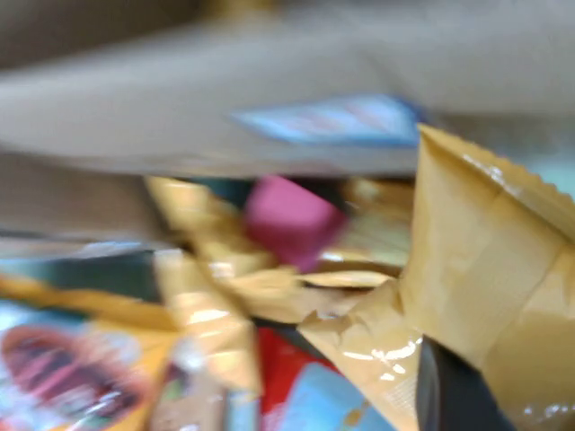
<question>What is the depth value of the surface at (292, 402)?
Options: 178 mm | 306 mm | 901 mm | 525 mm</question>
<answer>306 mm</answer>
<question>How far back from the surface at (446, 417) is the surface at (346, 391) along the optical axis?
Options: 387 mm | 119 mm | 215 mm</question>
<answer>215 mm</answer>
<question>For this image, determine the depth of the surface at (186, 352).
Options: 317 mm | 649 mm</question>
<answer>317 mm</answer>
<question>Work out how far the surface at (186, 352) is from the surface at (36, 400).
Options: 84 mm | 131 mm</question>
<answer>84 mm</answer>
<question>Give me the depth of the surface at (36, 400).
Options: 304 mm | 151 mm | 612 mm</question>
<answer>304 mm</answer>
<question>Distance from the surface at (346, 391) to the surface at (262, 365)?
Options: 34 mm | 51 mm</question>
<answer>51 mm</answer>
